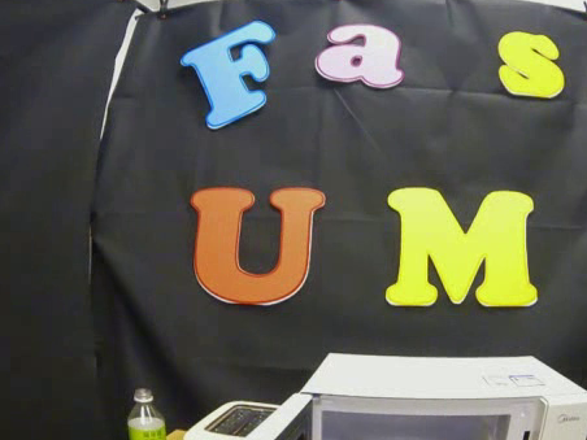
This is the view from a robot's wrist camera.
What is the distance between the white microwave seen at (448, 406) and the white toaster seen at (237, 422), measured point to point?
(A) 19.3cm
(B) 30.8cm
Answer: B
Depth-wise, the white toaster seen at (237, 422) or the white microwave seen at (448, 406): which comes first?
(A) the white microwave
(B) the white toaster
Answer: A
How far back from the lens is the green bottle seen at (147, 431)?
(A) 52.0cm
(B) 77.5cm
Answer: A
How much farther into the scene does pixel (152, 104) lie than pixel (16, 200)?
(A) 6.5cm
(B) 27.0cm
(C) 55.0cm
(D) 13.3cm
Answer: B
